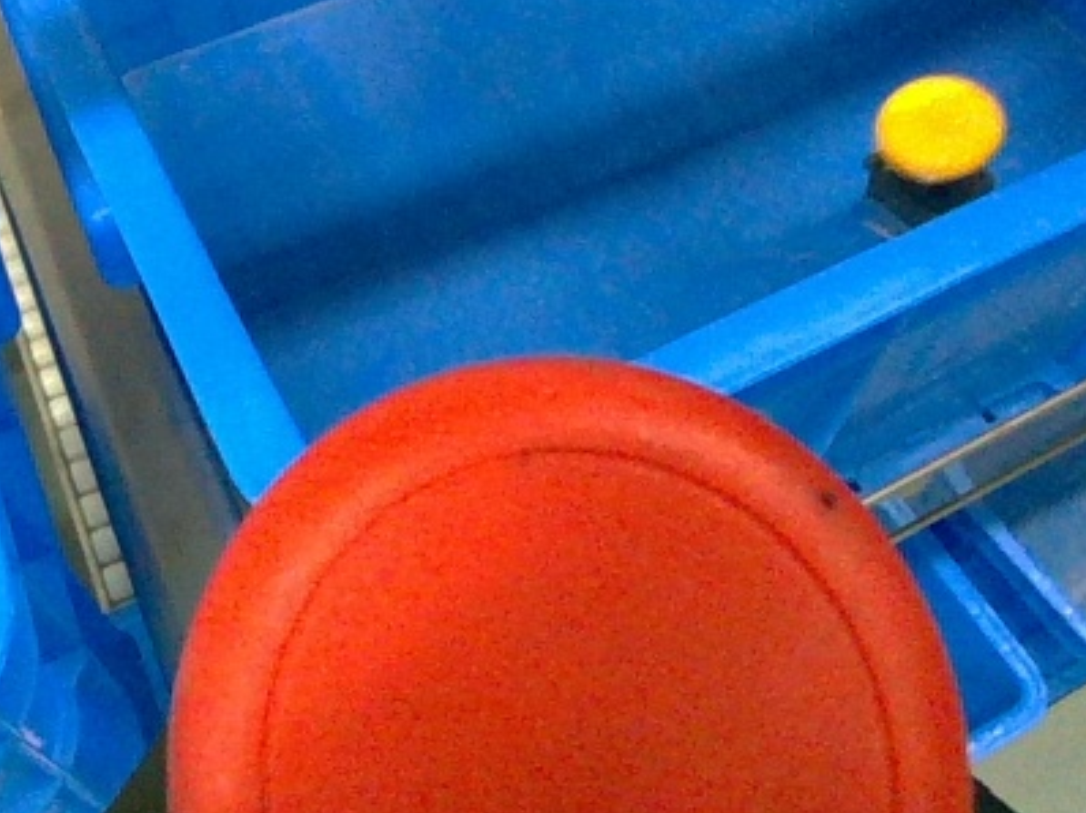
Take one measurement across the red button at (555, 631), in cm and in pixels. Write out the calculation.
Real size: about 4.9 cm
Opposite edges: (192, 631), (937, 631)
Apparent size = 937 - 192 = 745 px
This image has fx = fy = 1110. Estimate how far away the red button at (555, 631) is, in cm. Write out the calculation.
Distance = focal length * real size / apparent size = 1110 * 4.9 / 745 = 7.3 cm
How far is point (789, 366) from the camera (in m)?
0.213
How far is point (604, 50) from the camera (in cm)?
49.7
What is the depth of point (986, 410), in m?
0.366
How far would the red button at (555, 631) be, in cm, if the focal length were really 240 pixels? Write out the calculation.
Distance = focal length * real size / apparent size = 240 * 4.9 / 745 = 1.6 cm
